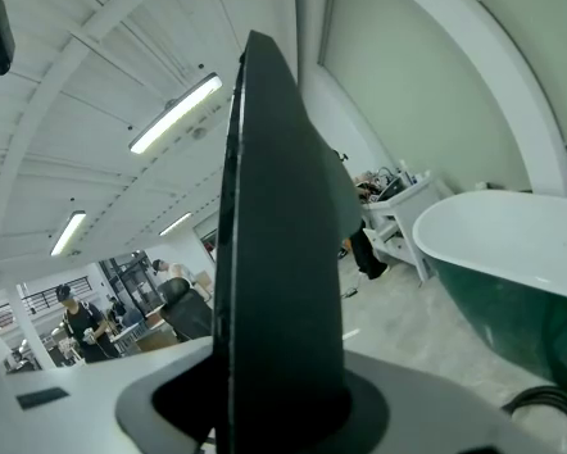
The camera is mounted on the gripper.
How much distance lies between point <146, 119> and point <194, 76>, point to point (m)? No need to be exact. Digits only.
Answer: 0.7
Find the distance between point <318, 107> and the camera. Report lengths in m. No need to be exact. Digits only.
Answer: 2.6
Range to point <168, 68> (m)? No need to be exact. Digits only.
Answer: 1.3
